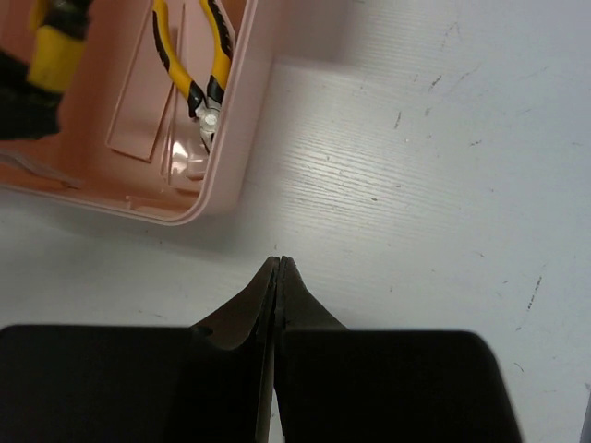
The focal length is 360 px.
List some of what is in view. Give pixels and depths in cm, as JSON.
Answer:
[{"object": "scuffed table", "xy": [434, 176], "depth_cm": 29.2}]

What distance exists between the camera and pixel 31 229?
33.3 centimetres

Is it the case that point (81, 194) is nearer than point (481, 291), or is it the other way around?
point (81, 194)

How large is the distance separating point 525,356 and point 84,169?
1.315 ft

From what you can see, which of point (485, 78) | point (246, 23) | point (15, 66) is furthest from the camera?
point (485, 78)

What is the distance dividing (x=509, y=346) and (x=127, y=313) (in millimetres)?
316

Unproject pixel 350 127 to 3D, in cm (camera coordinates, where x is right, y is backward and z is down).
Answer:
(4.6, -30.3, -8.3)

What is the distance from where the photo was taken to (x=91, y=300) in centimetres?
32.1

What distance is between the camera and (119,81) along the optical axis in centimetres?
32.3

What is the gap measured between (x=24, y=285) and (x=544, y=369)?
44.8 centimetres

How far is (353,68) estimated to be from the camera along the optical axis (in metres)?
0.305

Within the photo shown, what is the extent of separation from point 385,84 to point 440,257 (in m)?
0.150

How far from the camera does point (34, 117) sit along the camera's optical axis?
0.158 meters

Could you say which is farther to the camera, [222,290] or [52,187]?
[222,290]

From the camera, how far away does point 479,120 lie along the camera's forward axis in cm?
29.1

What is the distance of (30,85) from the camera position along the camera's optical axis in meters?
0.155

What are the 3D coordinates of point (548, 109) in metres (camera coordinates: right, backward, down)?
(0.202, -0.286, -0.094)

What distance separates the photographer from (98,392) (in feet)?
0.101
